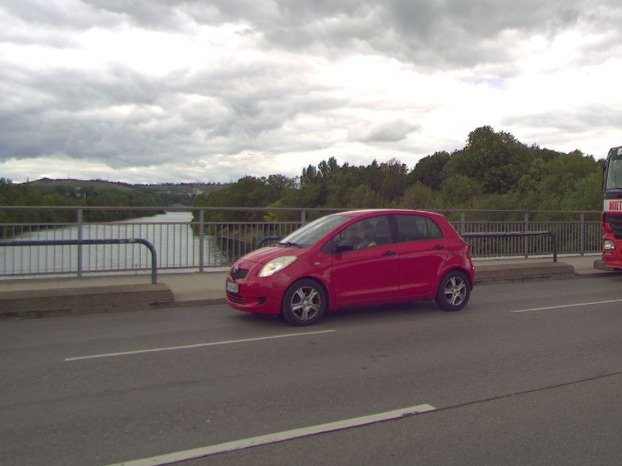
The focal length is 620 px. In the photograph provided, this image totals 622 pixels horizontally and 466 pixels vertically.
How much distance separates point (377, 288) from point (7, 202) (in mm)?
7121

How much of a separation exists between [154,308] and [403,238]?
378 centimetres

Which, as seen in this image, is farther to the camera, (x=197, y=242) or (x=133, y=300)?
(x=197, y=242)

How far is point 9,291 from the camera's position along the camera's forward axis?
29.9 feet

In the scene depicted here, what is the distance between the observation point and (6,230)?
11639 millimetres

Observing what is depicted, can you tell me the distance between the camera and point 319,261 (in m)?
8.20

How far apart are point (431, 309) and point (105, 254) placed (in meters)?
6.65

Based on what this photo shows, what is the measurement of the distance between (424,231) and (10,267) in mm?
7510

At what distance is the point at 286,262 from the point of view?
8.03 m

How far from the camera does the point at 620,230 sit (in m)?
12.8

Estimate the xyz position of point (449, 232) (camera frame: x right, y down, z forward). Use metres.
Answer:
(2.12, 0.00, 9.22)

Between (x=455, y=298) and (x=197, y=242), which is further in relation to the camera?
(x=197, y=242)

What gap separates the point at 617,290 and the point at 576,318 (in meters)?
3.21

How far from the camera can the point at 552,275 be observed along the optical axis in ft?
41.7

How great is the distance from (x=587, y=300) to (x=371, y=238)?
139 inches

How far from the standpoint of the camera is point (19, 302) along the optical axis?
358 inches

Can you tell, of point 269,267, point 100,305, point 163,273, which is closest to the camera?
point 269,267

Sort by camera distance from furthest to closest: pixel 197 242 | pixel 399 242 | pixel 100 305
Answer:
1. pixel 197 242
2. pixel 100 305
3. pixel 399 242

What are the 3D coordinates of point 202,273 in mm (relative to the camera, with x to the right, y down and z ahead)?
(-2036, 724, 12159)

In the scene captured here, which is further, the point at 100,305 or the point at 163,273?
the point at 163,273

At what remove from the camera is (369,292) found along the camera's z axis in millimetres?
8545

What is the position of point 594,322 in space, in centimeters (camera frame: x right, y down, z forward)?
(345, 105, 721)

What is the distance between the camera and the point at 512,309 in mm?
8368
